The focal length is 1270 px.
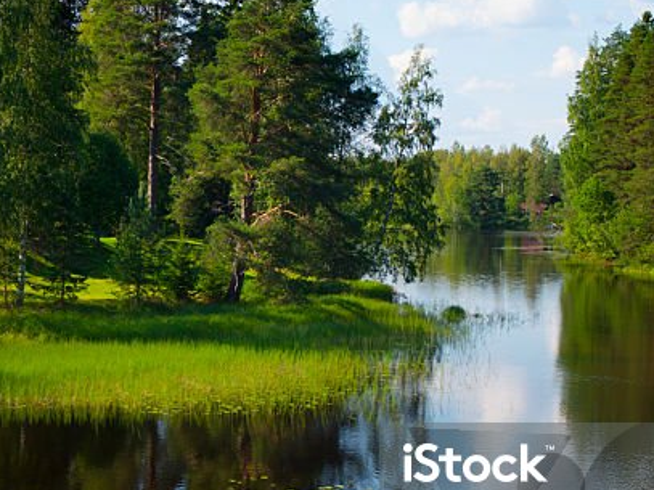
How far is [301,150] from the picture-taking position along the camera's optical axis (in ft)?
160

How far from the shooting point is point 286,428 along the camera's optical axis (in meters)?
30.1

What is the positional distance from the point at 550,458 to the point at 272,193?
23055 mm

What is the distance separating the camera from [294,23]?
4743 centimetres

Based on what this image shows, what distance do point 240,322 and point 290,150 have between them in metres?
8.14

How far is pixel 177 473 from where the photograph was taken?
2485cm

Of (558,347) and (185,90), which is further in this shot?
(185,90)

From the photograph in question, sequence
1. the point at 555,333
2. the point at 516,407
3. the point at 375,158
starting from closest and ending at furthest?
1. the point at 516,407
2. the point at 555,333
3. the point at 375,158

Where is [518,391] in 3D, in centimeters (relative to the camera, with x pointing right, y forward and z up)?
(530, 3596, -409)

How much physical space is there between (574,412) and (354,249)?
28.2 metres

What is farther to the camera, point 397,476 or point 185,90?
point 185,90

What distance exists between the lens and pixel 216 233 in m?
47.7

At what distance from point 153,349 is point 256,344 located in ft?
14.0

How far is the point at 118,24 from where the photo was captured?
68.2 meters

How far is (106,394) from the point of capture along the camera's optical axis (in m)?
31.7

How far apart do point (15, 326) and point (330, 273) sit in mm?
16596

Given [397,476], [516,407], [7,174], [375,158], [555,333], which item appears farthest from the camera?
[375,158]

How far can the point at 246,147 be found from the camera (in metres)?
48.2

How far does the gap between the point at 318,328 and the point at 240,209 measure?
7.10 m

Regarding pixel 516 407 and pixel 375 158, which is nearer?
pixel 516 407

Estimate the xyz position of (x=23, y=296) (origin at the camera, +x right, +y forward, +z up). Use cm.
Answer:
(-1026, 4240, -173)

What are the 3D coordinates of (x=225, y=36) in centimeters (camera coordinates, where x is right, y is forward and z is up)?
(-583, 7333, 1194)

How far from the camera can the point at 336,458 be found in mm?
26764
